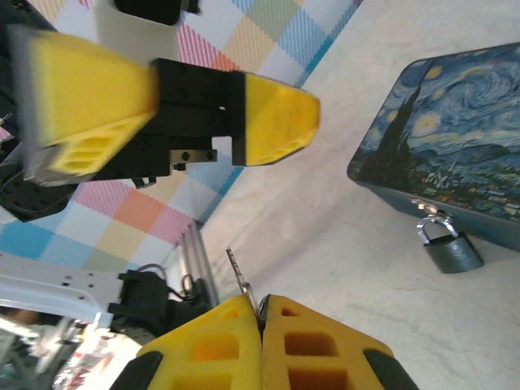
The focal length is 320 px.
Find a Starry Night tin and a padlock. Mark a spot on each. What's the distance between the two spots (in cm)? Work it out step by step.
Starry Night tin: pixel (439, 145), depth: about 23.4 cm
Padlock: pixel (453, 253), depth: about 24.2 cm
Gap in the image plane: about 8.3 cm
Depth gap = 24.2 - 23.4 = 0.8 cm
Total distance = sqrt(gap in the image plane^2 + depth gap^2) = sqrt(8.3^2 + 0.8^2) = 8.3 cm
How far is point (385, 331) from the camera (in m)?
0.278
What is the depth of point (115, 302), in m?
0.418
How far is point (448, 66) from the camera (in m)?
0.263
